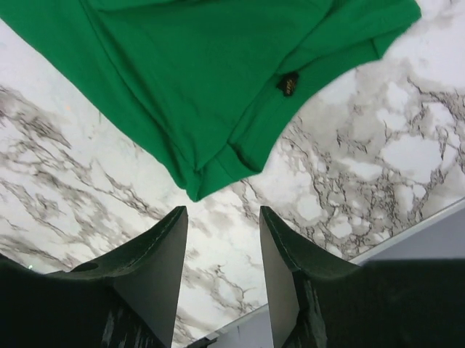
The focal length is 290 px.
Euclidean distance, fingertips → the solid dark green soft-fabric t-shirt at x=202, y=80 (millimetres)?
about 123mm
